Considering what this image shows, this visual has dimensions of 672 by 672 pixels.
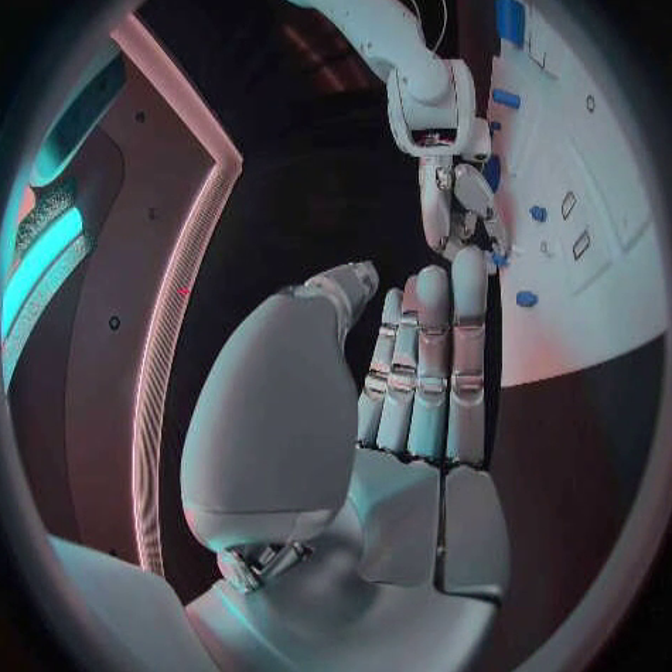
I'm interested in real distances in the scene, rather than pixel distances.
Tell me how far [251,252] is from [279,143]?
85.0 centimetres

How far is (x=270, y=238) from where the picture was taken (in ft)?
3.116

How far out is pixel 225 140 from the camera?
1.200m

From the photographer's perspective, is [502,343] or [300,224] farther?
[300,224]

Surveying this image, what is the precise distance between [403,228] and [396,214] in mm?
73

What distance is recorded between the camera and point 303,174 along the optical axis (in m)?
0.980

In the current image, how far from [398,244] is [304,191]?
59.7cm

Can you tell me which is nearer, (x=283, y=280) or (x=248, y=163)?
(x=283, y=280)

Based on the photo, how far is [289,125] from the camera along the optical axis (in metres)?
1.118

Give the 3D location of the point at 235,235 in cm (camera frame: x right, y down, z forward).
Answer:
(-65.0, -51.8, 107.4)

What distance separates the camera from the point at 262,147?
125.1cm

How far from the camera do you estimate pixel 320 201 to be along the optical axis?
0.885 m

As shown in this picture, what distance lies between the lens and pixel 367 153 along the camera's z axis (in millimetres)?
857

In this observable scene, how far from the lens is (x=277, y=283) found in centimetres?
86.5

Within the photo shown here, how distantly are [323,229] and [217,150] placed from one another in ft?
4.432

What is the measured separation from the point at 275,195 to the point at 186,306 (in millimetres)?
848

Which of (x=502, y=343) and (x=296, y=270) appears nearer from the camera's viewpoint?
(x=502, y=343)

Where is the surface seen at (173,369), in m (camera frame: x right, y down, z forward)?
(-1.146, 0.191, 1.053)

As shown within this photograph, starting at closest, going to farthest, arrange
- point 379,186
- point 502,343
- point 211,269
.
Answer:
point 502,343 < point 379,186 < point 211,269

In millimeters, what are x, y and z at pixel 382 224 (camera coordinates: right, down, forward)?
(197, -380, 746)

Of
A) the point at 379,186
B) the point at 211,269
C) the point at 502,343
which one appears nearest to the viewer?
the point at 502,343

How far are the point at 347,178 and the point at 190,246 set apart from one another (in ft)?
3.736

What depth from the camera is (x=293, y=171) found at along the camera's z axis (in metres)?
1.020
